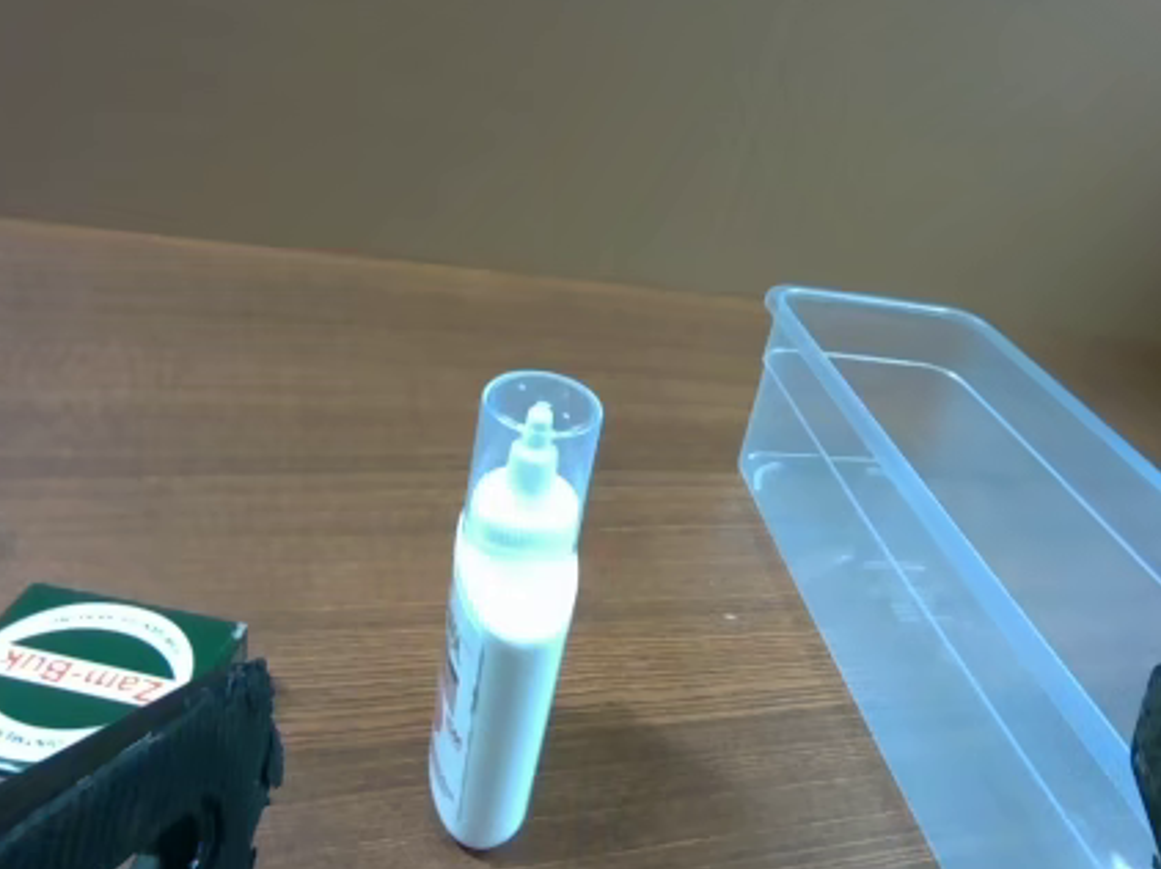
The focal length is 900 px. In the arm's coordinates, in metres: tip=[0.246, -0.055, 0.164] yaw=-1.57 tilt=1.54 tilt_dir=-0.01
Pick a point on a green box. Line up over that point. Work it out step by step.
Green box: pixel (83, 655)
Spot straight below the gripper: below the image
Offset right in the image ≈ -0.145 m
Offset up in the image ≈ 0.118 m
Image right, in the arm's axes = (cos(yaw), sin(yaw)) = (cos(-1.57), sin(-1.57)) = (0.001, -1.000)
Image up, in the arm's axes = (-sin(yaw), cos(yaw)) = (1.000, 0.001)
Move = offset right * image right + offset up * image up = -0.145 * (0.001, -1.000) + 0.118 * (1.000, 0.001) = (0.118, 0.145) m
New position = tip + move = (0.246, -0.055) + (0.118, 0.145) = (0.364, 0.090) m
Distance to move = sqrt(0.118^2 + 0.145^2) = 0.187 m
Already lined up (within 0.02 m)? 0.187 >= 0.02, so no
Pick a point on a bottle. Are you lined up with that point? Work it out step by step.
Bottle: pixel (510, 600)
Spot straight below the gripper: below the image
Offset right in the image ≈ -0.028 m
Offset up in the image ≈ 0.097 m
Image right, in the arm's axes = (cos(yaw), sin(yaw)) = (cos(-1.57), sin(-1.57)) = (0.001, -1.000)
Image up, in the arm's axes = (-sin(yaw), cos(yaw)) = (1.000, 0.001)
Move = offset right * image right + offset up * image up = -0.028 * (0.001, -1.000) + 0.097 * (1.000, 0.001) = (0.097, 0.028) m
New position = tip + move = (0.246, -0.055) + (0.097, 0.028) = (0.343, -0.027) m
Distance to move = sqrt(0.097^2 + 0.028^2) = 0.101 m
Lined up (within 0.02 m)? 0.101 >= 0.02, so no
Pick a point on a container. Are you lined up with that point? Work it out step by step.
Container: pixel (1035, 540)
Spot straight below the gripper: below the image
Offset right in the image ≈ 0.201 m
Offset up in the image ≈ 0.281 m
Image right, in the arm's axes = (cos(yaw), sin(yaw)) = (cos(-1.57), sin(-1.57)) = (0.001, -1.000)
Image up, in the arm's axes = (-sin(yaw), cos(yaw)) = (1.000, 0.001)
Move = offset right * image right + offset up * image up = 0.201 * (0.001, -1.000) + 0.281 * (1.000, 0.001) = (0.281, -0.201) m
New position = tip + move = (0.246, -0.055) + (0.281, -0.201) = (0.527, -0.256) m
Distance to move = sqrt(0.281^2 + (-0.201)^2) = 0.345 m
Lined up (within 0.02 m)? 0.345 >= 0.02, so no
